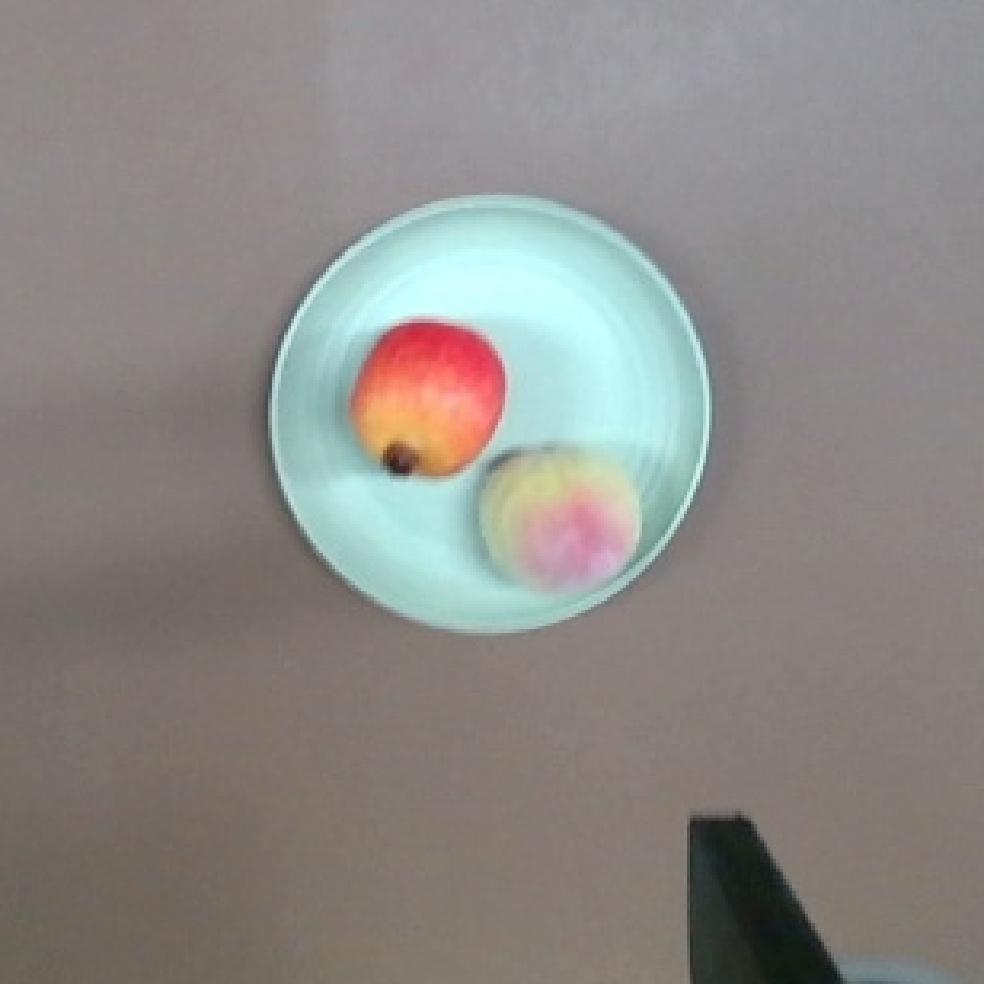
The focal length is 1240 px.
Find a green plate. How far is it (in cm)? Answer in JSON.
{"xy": [595, 337], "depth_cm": 64.8}
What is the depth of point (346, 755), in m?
0.69
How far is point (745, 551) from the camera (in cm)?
66.7
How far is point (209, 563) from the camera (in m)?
0.67
